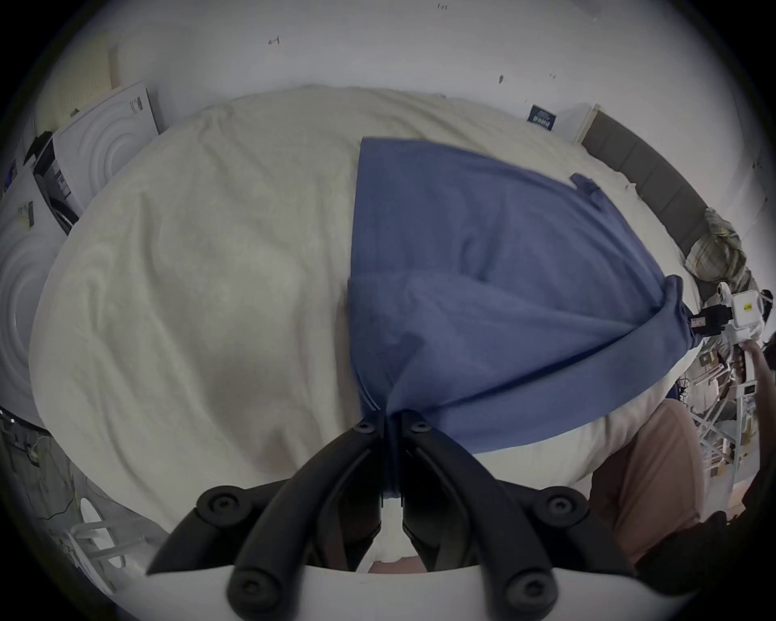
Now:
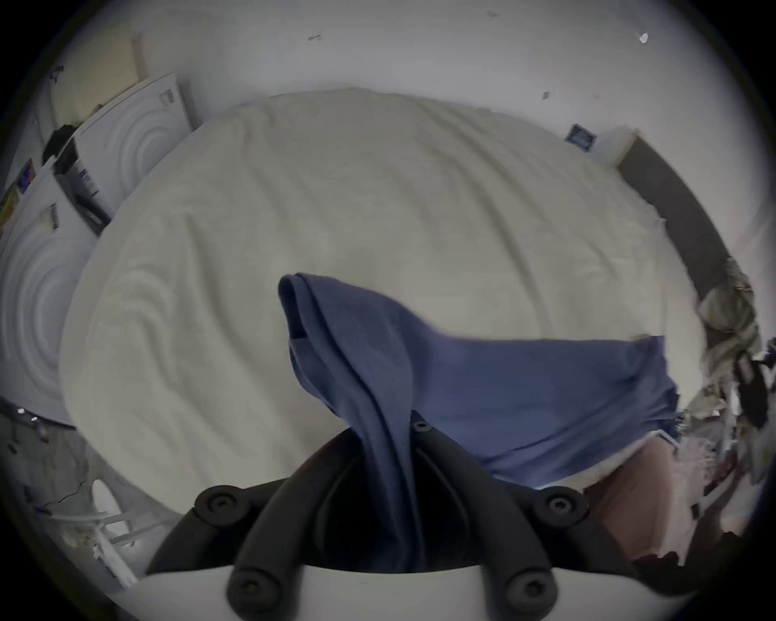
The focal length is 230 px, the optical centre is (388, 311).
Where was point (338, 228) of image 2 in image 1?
[276, 172]
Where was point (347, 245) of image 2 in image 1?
[283, 182]
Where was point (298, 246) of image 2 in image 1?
[234, 190]
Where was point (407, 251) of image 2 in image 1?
[346, 180]
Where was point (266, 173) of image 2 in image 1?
[217, 148]
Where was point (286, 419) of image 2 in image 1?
[188, 362]
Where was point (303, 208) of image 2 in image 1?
[245, 164]
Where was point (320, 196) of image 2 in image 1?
[263, 153]
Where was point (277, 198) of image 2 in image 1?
[222, 162]
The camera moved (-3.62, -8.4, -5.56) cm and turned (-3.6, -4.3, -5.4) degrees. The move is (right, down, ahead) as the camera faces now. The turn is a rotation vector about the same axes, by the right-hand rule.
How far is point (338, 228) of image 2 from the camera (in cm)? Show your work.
Match in image 1: (276, 172)
Lens distortion: too large to triangulate
Depth ≈ 26.9 cm
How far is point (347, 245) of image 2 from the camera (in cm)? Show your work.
Match in image 1: (283, 182)
Lens distortion: too large to triangulate
Depth ≈ 26.1 cm
